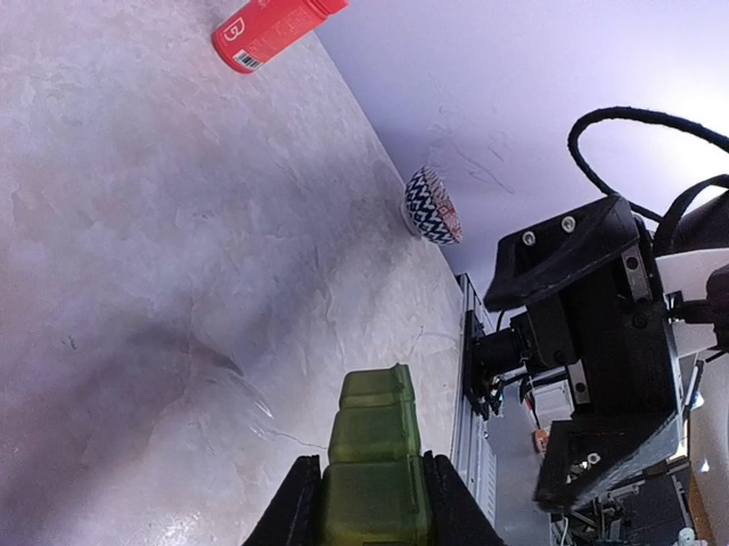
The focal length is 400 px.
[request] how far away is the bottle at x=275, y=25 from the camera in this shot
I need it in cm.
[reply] 27 centimetres
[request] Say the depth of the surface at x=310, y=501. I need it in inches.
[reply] 3 inches
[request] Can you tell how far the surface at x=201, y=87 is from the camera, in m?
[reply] 0.25 metres
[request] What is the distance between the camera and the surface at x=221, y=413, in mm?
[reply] 171 millimetres
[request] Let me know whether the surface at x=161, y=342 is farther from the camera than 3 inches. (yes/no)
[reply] yes
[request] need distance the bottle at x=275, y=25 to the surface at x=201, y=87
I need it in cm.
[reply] 8 centimetres
